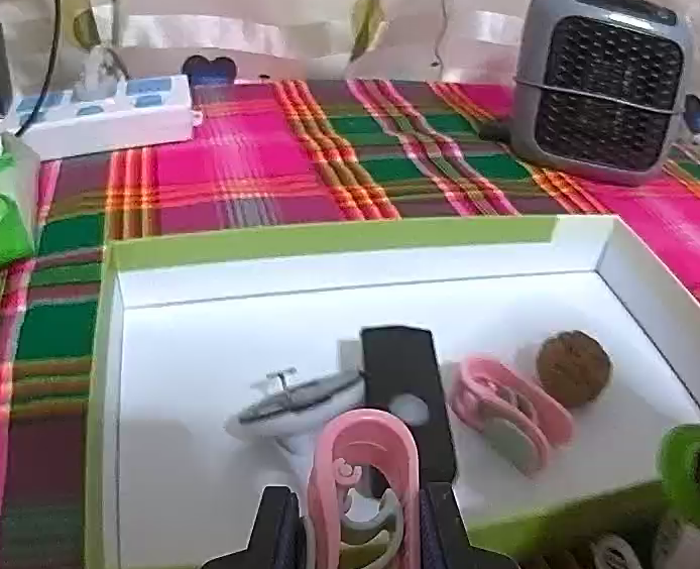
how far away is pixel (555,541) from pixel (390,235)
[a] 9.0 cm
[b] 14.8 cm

b

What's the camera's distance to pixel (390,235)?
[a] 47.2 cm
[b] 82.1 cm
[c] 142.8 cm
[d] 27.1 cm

d

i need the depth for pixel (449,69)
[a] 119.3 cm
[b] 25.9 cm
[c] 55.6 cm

c

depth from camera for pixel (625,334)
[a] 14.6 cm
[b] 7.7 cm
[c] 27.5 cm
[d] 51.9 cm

c

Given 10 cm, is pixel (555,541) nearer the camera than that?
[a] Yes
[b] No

b

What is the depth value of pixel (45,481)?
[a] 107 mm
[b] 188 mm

b

